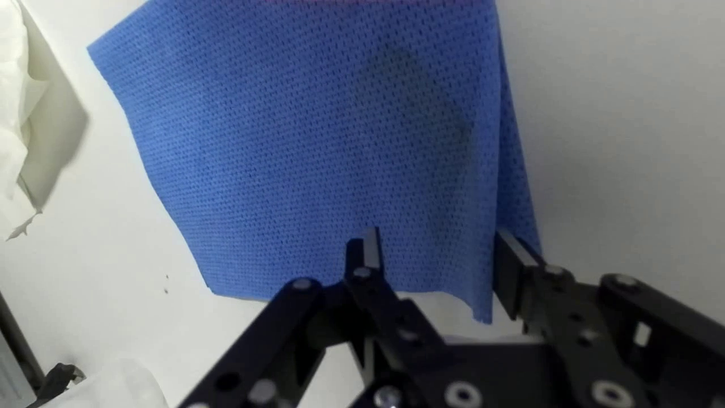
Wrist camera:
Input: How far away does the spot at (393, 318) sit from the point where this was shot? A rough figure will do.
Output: ~10 cm
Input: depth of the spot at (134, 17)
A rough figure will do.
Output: ~23 cm
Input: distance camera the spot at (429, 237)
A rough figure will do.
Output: ~19 cm
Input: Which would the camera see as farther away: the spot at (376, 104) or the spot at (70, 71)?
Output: The spot at (70, 71)
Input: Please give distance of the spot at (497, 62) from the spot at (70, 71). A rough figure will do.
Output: ~31 cm
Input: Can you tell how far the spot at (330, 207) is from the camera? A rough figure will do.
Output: ~21 cm
